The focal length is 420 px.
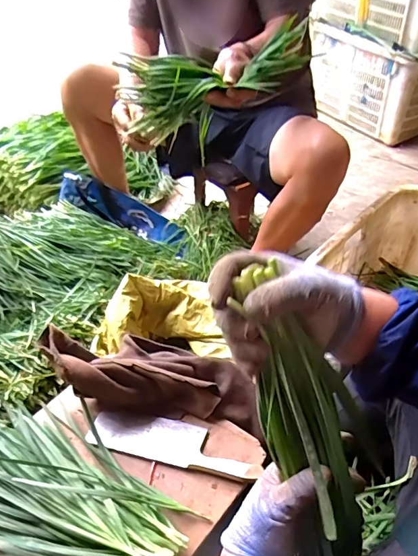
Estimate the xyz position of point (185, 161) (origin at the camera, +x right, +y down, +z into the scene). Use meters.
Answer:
(-0.058, -0.322, 1.345)

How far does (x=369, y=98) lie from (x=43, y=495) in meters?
2.10

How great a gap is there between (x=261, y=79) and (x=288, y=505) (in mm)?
747

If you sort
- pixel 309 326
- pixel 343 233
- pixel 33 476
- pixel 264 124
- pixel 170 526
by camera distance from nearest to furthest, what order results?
pixel 309 326, pixel 170 526, pixel 33 476, pixel 343 233, pixel 264 124

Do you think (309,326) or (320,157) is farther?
(320,157)

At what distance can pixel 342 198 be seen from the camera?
66.86 inches

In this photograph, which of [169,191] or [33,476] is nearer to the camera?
[33,476]

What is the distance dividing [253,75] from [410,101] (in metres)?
1.38

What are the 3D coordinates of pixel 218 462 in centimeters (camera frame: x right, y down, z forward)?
(1.4, 27.2, 57.9)

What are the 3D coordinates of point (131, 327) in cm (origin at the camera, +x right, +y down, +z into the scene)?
(-14.3, 10.0, 80.9)

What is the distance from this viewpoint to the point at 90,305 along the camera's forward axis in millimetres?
1136

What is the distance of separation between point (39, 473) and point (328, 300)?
488mm

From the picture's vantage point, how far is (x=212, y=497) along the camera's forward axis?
21.87 inches

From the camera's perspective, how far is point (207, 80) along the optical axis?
833mm

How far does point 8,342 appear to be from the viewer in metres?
1.05

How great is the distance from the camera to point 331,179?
0.96 m

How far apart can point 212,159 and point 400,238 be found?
59.1cm

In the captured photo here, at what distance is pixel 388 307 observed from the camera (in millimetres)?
366

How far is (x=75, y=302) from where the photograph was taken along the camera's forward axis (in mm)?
1149

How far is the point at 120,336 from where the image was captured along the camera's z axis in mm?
809

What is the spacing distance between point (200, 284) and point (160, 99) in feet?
1.18

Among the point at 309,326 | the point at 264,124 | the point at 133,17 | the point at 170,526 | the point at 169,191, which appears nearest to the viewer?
the point at 309,326

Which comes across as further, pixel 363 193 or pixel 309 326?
pixel 363 193
